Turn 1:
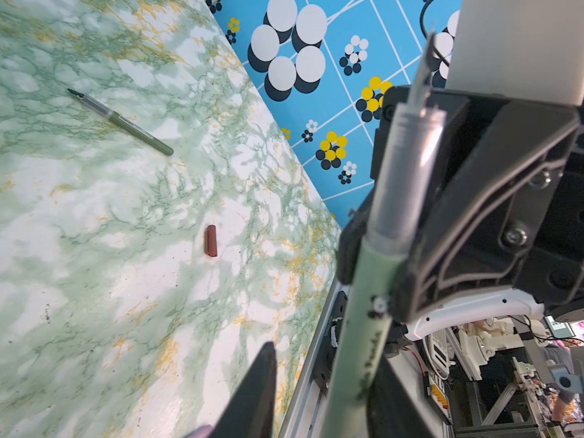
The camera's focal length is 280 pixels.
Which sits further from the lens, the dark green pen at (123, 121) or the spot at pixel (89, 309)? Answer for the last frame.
dark green pen at (123, 121)
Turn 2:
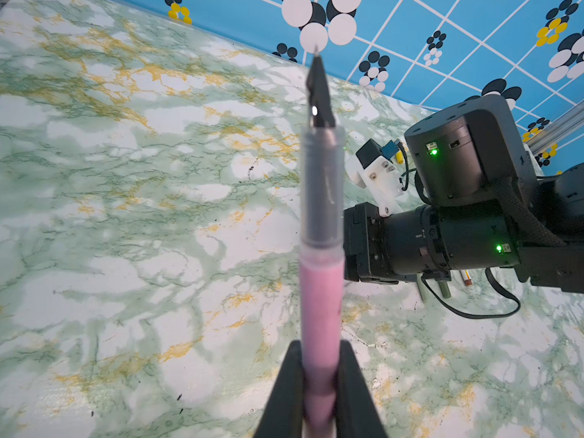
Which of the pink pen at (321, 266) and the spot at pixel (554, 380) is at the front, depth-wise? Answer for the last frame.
pink pen at (321, 266)
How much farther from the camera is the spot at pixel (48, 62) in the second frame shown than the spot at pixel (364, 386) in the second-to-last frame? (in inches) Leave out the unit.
10.9
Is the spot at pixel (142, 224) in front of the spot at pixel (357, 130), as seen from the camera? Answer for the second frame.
yep
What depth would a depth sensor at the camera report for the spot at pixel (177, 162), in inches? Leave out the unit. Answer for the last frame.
13.9
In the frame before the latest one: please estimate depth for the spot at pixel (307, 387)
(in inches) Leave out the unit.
17.7
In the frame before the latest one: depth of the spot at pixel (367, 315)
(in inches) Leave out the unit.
2.6
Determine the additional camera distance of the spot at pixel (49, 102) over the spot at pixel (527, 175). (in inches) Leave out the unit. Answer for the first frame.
9.5
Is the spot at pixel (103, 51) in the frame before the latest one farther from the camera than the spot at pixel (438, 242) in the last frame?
yep
